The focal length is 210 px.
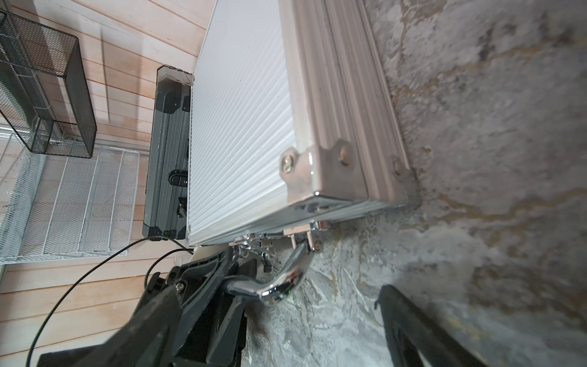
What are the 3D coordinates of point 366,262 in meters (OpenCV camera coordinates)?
(0.047, 0.042, 0.114)

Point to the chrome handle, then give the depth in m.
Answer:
[279,279], 0.114 m

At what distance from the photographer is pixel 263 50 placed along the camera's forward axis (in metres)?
0.11

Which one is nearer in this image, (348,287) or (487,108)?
(487,108)

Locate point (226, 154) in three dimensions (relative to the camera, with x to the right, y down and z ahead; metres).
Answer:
(-0.038, -0.017, 0.139)

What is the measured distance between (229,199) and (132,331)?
0.07 m

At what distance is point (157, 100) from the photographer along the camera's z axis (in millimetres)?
333

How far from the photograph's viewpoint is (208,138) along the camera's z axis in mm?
182

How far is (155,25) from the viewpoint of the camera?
471 millimetres

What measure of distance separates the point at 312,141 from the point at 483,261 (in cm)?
7.5

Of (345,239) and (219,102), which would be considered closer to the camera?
(345,239)

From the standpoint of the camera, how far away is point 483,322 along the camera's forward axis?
7.4cm

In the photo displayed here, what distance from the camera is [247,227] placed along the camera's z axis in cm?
11.7

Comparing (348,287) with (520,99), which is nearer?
(520,99)

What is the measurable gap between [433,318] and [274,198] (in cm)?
8.2

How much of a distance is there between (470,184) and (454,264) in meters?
0.03

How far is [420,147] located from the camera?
0.10 meters

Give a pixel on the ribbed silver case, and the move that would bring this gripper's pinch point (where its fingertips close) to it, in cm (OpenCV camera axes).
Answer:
(241,133), offset (-2.4, -7.7, 2.5)

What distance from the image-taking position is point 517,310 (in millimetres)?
67
